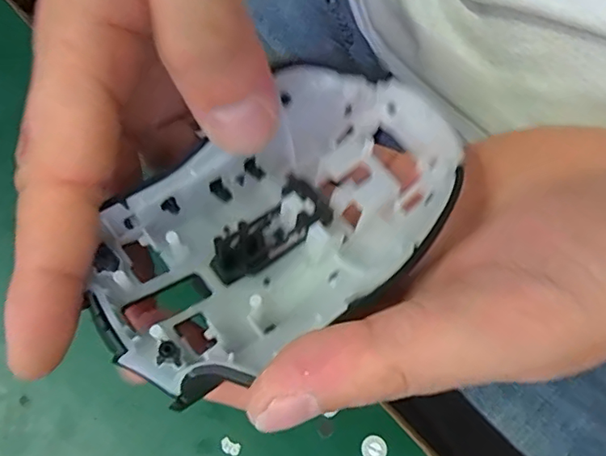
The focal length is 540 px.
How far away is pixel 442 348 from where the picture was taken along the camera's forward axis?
0.12 metres

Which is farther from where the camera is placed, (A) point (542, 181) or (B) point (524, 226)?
(A) point (542, 181)

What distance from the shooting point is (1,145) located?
27.2cm

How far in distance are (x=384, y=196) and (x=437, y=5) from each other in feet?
0.50

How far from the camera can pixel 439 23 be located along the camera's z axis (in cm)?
28.0

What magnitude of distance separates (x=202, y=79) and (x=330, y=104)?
5.2cm

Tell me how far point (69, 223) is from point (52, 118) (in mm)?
26

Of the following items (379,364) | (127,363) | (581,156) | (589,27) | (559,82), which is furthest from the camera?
(559,82)

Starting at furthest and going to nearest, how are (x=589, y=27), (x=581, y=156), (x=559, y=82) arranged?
1. (x=559, y=82)
2. (x=589, y=27)
3. (x=581, y=156)

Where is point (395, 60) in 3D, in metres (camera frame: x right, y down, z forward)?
(0.054, -0.097, 0.314)

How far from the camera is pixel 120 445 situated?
0.739 ft

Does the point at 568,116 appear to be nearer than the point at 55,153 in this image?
No

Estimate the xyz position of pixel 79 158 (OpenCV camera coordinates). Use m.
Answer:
(-0.056, -0.017, 0.138)

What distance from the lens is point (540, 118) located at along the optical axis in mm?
262

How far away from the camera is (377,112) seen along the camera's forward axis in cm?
18.1

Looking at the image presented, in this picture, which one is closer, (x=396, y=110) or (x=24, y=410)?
(x=396, y=110)

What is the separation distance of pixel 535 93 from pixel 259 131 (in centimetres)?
16.6

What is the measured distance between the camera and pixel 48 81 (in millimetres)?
138

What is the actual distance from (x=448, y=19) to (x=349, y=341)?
0.21 m

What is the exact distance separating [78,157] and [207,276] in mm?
56

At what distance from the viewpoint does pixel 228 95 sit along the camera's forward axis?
144 millimetres

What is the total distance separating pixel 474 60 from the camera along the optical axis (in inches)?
10.74

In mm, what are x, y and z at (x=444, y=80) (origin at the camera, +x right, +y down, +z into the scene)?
(76, -78, 289)
